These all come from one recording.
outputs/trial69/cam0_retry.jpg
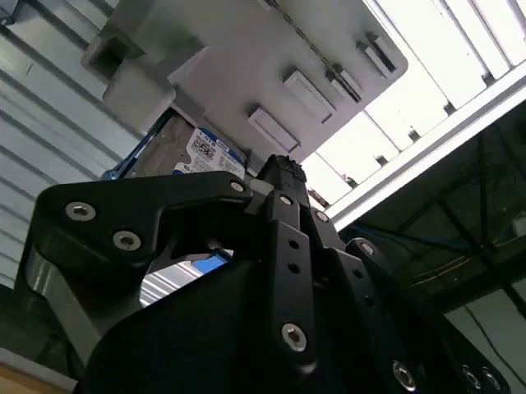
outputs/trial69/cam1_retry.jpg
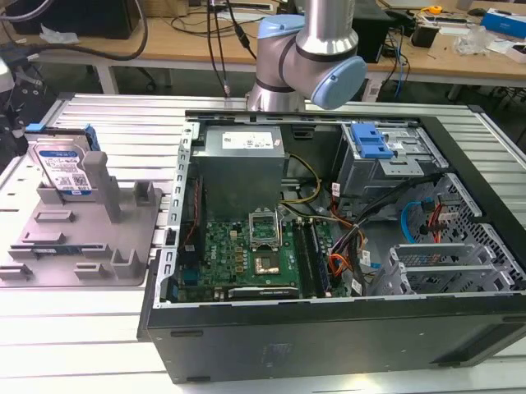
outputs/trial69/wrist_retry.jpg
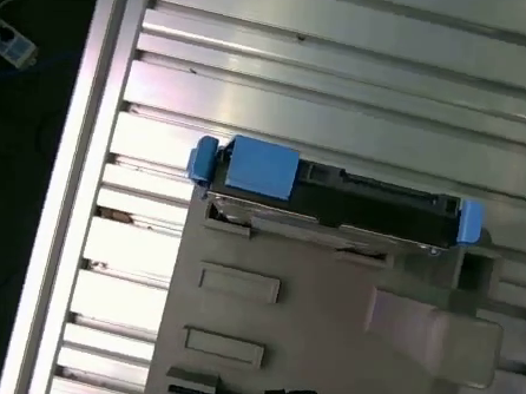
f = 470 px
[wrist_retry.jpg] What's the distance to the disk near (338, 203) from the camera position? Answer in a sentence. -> The disk near (338, 203) is at a depth of 188 millimeters.
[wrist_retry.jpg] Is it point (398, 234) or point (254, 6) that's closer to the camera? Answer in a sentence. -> Of point (398, 234) and point (254, 6), the one in front from the camera's view is point (398, 234).
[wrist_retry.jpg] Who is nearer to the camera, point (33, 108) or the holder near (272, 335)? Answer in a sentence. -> Checking point (33, 108) against the holder near (272, 335), the one with less depth is the holder near (272, 335).
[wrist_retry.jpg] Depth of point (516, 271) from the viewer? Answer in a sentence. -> Point (516, 271) lies at roughly 338 millimeters from the camera.
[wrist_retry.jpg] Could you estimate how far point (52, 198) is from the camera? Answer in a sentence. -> The camera is separated from point (52, 198) by 339 millimeters.
